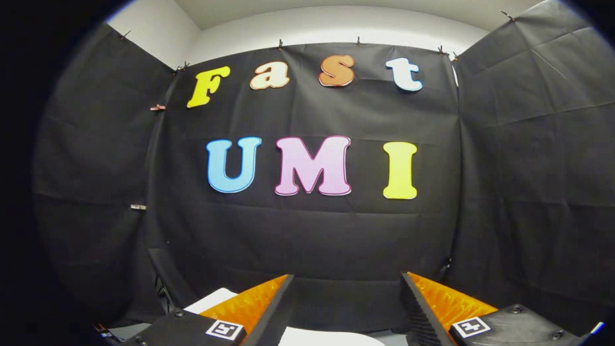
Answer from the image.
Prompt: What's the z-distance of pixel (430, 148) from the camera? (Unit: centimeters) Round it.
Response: The depth is 94 cm.

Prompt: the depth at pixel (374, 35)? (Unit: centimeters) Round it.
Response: Looks like 109 cm.

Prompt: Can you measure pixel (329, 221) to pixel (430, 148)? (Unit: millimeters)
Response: roughly 661 mm

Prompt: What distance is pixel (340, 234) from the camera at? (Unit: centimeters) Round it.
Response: Roughly 97 cm.

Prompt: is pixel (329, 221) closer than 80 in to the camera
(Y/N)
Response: Y.

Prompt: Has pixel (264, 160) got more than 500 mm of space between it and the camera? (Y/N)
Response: Y.

